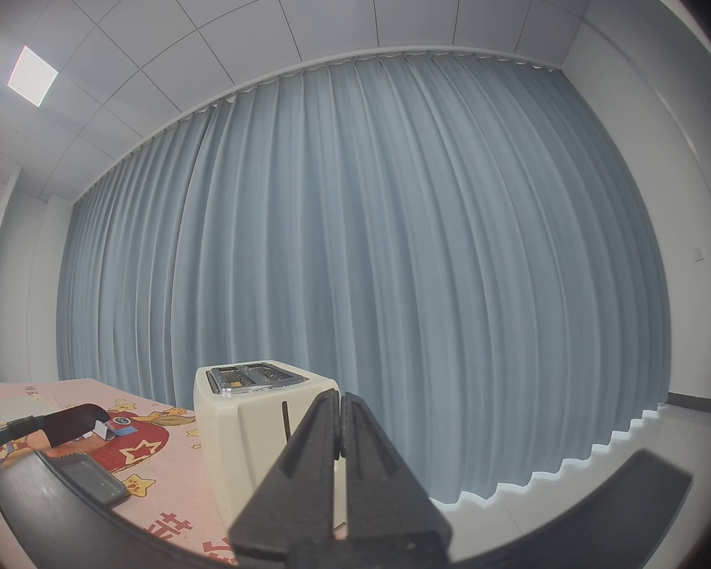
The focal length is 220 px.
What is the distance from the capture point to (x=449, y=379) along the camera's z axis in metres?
0.843

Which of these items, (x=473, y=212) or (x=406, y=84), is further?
(x=406, y=84)

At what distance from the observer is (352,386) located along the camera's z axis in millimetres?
858

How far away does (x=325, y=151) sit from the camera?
1.105m

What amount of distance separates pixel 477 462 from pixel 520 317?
0.687 m

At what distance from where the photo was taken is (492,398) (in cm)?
80.4

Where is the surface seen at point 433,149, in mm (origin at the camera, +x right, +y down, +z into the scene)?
(425, -713, 1024)

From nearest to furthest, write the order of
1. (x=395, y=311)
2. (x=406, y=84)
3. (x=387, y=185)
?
1. (x=395, y=311)
2. (x=387, y=185)
3. (x=406, y=84)

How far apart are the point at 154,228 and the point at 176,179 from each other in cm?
39.0

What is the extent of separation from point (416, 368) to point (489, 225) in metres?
0.733

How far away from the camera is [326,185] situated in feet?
3.506

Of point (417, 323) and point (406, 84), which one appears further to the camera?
point (406, 84)

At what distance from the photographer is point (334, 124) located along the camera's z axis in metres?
1.099

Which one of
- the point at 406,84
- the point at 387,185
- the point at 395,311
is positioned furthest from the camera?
the point at 406,84

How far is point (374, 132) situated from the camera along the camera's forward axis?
3.459 ft

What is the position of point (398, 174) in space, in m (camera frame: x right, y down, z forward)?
(0.222, -0.549, 1.024)

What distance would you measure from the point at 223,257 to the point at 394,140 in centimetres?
114.4

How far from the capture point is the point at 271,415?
143 millimetres

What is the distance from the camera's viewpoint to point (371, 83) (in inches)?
45.95

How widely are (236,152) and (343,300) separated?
1194 millimetres

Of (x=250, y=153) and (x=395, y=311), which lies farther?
(x=250, y=153)

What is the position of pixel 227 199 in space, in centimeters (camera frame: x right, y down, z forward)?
(-75.1, -50.7, 112.1)

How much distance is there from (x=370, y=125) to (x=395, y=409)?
1.434 metres
